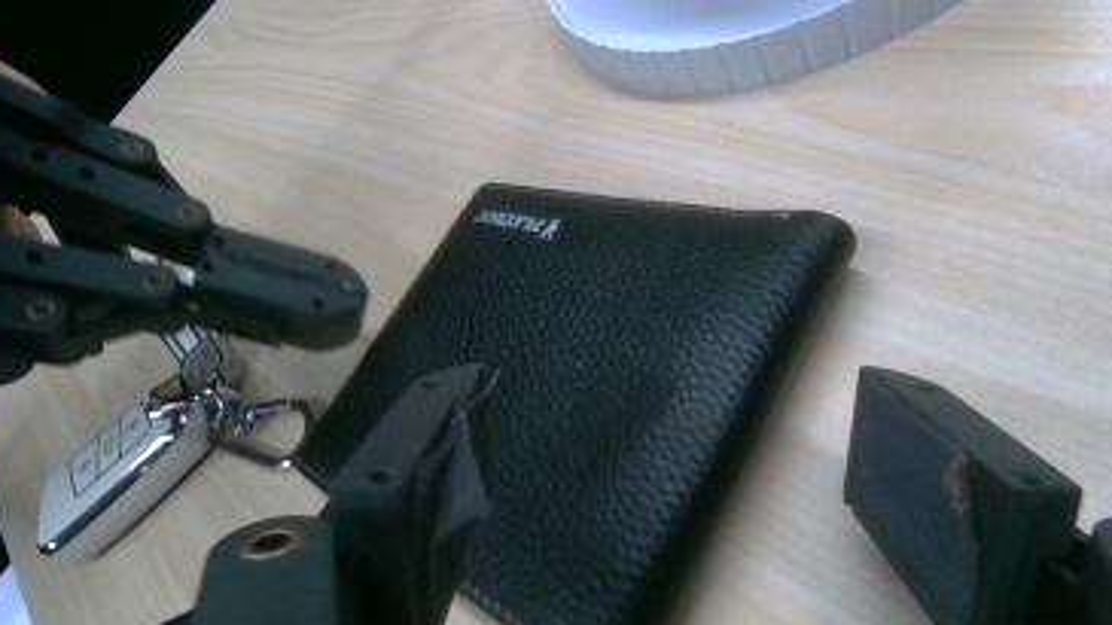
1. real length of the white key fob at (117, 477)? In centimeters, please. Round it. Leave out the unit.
7
